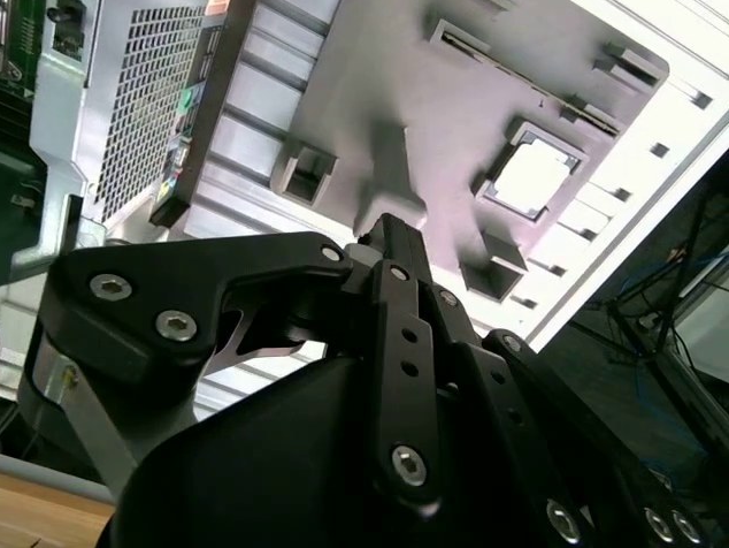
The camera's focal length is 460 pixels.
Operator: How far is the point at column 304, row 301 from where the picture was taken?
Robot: It's roughly 11.4 cm from the lens.
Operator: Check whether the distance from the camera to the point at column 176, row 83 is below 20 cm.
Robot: no
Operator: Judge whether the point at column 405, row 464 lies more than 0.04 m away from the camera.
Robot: yes
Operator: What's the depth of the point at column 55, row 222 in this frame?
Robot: 21.2 cm.
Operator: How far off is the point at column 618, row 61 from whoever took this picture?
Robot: 28.5 cm from the camera.
